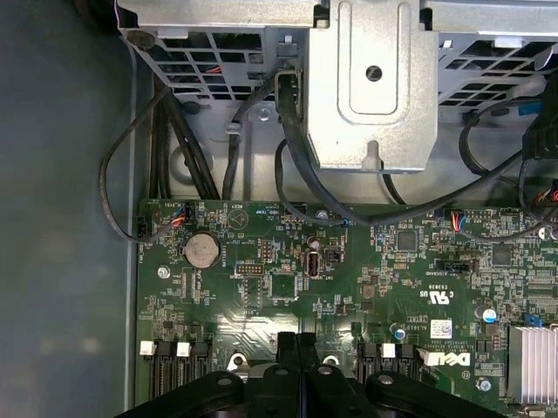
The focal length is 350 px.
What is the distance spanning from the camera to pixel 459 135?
0.223m

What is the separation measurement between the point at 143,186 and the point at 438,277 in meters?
0.189

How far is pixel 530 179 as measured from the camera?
0.716 ft

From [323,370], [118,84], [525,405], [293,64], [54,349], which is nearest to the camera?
[323,370]

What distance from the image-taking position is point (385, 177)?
21.3 cm

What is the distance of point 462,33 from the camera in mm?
131

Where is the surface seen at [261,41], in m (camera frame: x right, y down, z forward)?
(-0.006, -0.070, 0.141)

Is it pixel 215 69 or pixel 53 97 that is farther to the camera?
pixel 215 69

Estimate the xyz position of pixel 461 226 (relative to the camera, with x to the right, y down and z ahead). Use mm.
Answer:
(103, 8, 192)

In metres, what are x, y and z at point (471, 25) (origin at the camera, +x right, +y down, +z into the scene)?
(0.074, -0.071, 0.130)

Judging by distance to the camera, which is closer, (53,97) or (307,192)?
(53,97)

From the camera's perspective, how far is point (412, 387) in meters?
0.104

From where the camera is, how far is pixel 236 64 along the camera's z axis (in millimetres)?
163

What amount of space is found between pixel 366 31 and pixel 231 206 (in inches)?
4.72

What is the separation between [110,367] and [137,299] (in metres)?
0.040

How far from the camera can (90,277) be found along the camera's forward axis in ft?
0.530

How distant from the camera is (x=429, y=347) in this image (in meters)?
0.208

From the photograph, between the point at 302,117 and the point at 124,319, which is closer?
the point at 302,117

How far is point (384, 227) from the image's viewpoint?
0.208 m

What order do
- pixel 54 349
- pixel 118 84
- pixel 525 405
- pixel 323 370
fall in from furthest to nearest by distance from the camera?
pixel 525 405 > pixel 118 84 > pixel 54 349 > pixel 323 370

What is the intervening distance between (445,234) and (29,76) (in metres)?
0.217

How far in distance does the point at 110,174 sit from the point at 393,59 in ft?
0.470

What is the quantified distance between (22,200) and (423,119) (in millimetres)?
144
